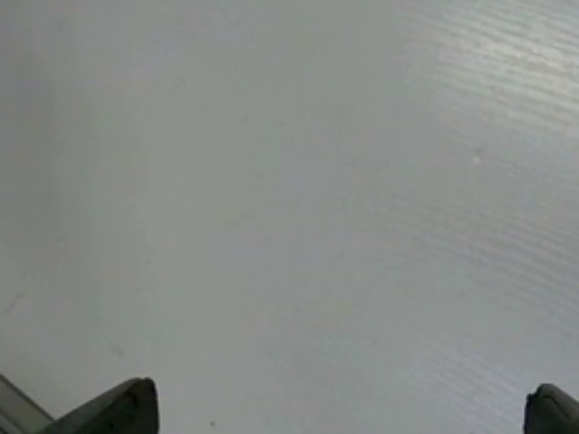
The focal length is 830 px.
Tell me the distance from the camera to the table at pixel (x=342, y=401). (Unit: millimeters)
411 mm.
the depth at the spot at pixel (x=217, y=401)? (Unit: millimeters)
475 mm.
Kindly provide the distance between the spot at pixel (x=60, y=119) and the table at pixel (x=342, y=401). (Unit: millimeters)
278 mm.
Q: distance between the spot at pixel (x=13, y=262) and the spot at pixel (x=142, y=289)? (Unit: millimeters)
149 mm.
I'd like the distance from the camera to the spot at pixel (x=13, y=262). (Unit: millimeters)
618 mm.
